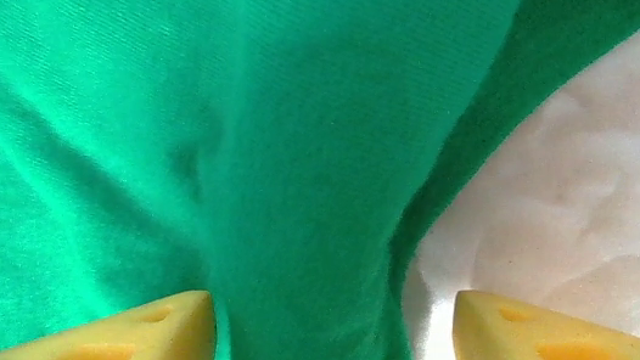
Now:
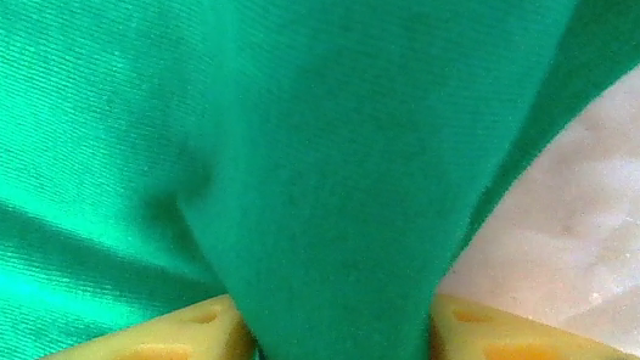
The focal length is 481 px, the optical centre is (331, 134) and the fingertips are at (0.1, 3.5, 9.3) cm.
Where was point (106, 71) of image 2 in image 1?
[155, 32]
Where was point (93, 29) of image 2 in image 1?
out of view
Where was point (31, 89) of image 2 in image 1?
[98, 42]
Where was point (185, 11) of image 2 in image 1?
out of view
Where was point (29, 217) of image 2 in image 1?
[85, 155]
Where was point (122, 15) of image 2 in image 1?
out of view
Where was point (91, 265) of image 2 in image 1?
[124, 206]
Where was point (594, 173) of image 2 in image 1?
[585, 144]
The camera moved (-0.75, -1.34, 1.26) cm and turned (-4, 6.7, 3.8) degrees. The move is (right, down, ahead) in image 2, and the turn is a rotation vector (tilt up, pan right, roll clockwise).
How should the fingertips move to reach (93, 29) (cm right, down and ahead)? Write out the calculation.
In image 1: out of view, so can't triangulate
Depth ≈ 8.3 cm
Right of the camera = (x − centre x) × depth / focal length = (93 − 331) × 8.3 / 481 = -4.1 cm
Down from the camera = (y − centre y) × depth / focal length = (29 − 134) × 8.3 / 481 = -1.8 cm
From the fingertips = (right, down, depth) − fingertips = (-4.1, -1.8, 8.3) − (0.1, 3.5, 9.3) = (-4.2, -5.3, -1.0) cm
Would the fingertips close on that exact spot? no
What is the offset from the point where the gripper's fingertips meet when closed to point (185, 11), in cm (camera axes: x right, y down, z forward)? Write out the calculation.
In image 1: out of view, so can't triangulate
Depth ≈ 7.9 cm
Right of the camera = (x − centre x) × depth / focal length = (185 − 331) × 7.9 / 481 = -2.4 cm
Down from the camera = (y − centre y) × depth / focal length = (11 − 134) × 7.9 / 481 = -2.0 cm
From the fingertips = (right, down, depth) − fingertips = (-2.4, -2.0, 7.9) − (0.1, 3.5, 9.3) = (-2.5, -5.5, -1.4) cm
Would the fingertips close on that exact spot? no
